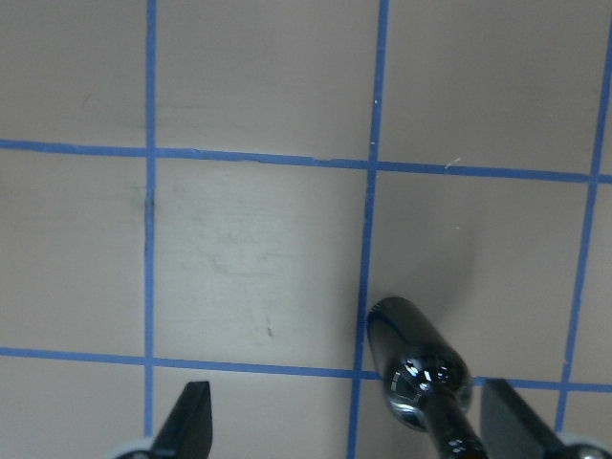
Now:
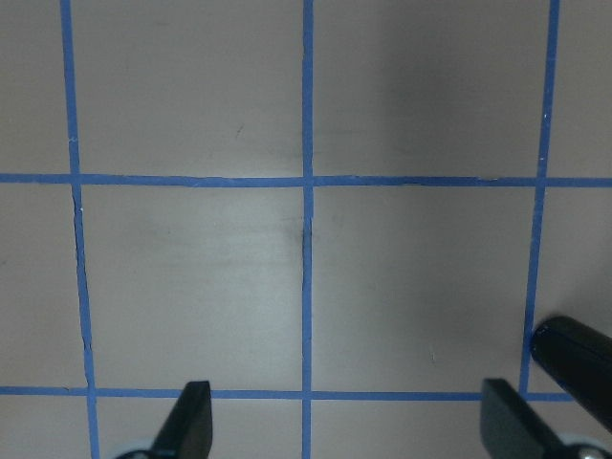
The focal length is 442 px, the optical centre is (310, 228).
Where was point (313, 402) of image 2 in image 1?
[155, 368]
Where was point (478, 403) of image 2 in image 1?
[315, 378]
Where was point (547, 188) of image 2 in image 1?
[378, 172]
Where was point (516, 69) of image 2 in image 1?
[349, 55]
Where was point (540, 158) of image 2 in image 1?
[372, 142]
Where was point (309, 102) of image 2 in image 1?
[152, 77]
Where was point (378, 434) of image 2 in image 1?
[216, 404]
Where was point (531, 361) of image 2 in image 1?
[365, 340]
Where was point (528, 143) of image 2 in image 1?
[360, 127]
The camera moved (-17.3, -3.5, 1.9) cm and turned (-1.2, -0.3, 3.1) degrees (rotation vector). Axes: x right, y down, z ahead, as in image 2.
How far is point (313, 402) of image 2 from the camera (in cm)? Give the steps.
Match in image 1: (155, 368)
Lens distortion: small
Corrected for the turn = (155, 368) rotated by (1.2, 0.3, -3.1) degrees = (166, 366)
Shift in x = 166 - 313 = -147 px
Pixels from centre = 166 - 310 = -144 px
Depth = (focal length · move right - pixels from centre · move ahead) / shift = (442 · (-17.3) - (-144) · 1.9) / (-147) = (-7646.6 - (-273.6)) / (-147) = -7373 / (-147) = 50.2 cm
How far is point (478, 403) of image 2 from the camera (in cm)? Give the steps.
Match in image 1: (315, 378)
Lens distortion: small
Corrected for the turn = (315, 378) rotated by (1.2, 0.3, -3.1) degrees = (325, 367)
Shift in x = 325 - 478 = -153 px
Pixels from centre = 325 - 310 = 15 px
Depth = (focal length · move right - pixels from centre · move ahead) / shift = (442 · (-17.3) - 15 · 1.9) / (-153) = (-7646.6 - 28.5) / (-153) = -7675.1 / (-153) = 50.2 cm
